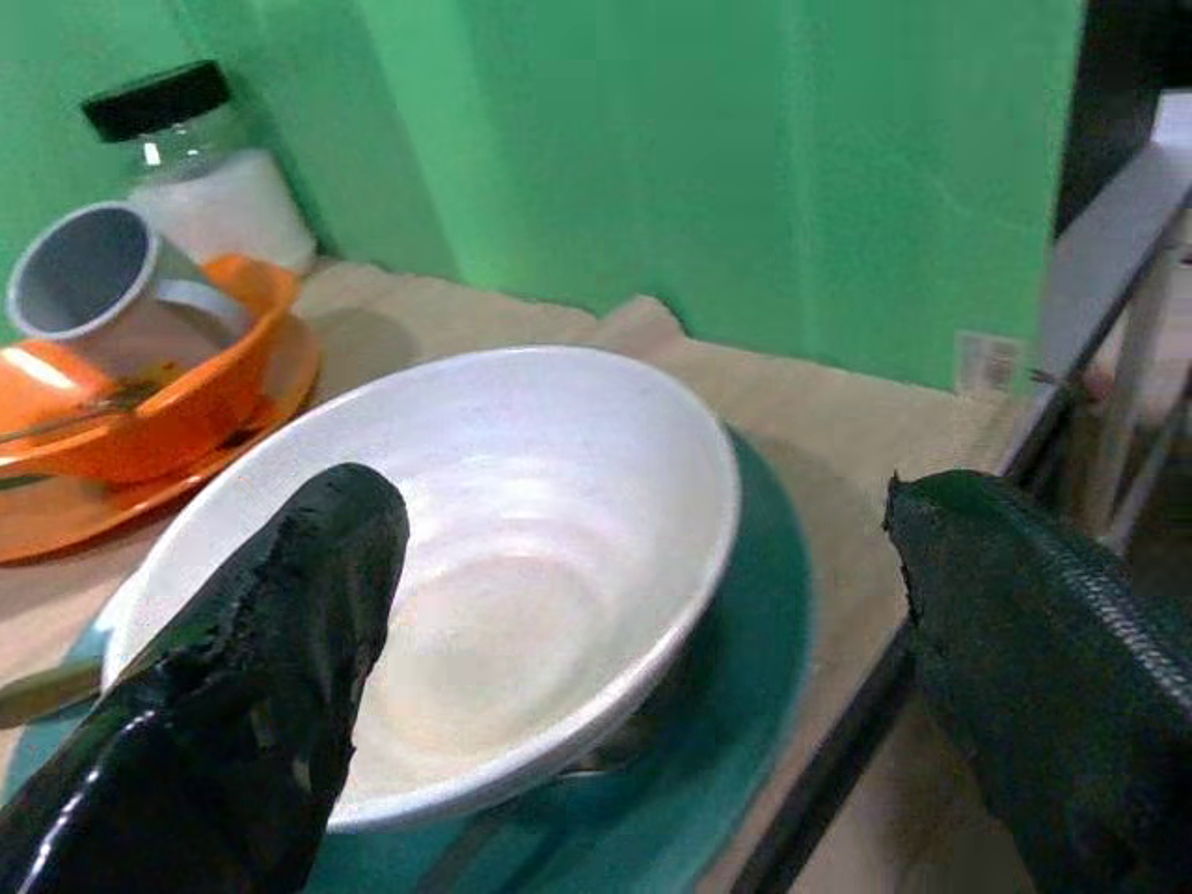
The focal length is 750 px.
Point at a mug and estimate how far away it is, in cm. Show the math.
Position in the image: (97, 280)
Edge pixels: (81, 352), (174, 246)
Apparent size = √((174 − 81)² + (352 − 246)²) = 141 px
Actual size ≈ 6.4 cm
Depth = focal length × actual size / apparent size = 750 × 6.4 / 141 = 34.0 cm
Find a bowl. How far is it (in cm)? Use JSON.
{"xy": [565, 475], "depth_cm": 22.7}
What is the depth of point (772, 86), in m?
0.230
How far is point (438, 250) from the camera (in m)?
0.428
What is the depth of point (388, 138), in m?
0.396
